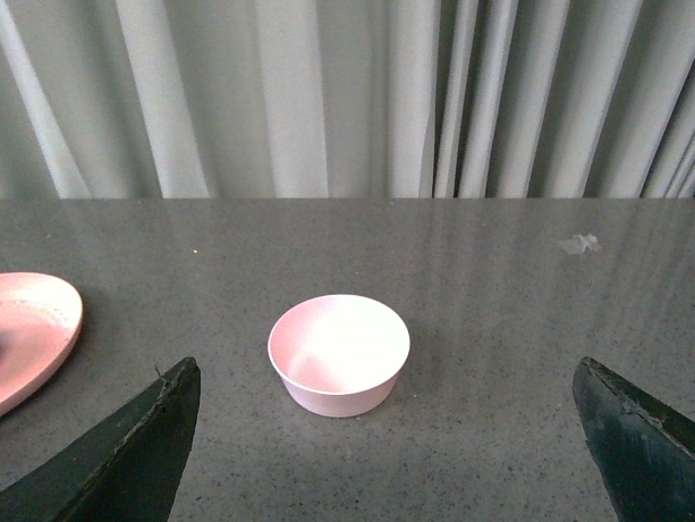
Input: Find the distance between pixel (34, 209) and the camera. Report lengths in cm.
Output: 70.9 centimeters.
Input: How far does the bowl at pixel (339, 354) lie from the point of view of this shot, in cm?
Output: 42.9 centimeters.
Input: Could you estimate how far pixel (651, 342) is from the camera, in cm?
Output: 44.0 centimeters.
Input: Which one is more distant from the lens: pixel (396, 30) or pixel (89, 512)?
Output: Pixel (396, 30).
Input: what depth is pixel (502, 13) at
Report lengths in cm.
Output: 55.1 centimeters.
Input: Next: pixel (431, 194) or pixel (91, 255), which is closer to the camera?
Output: Pixel (91, 255).
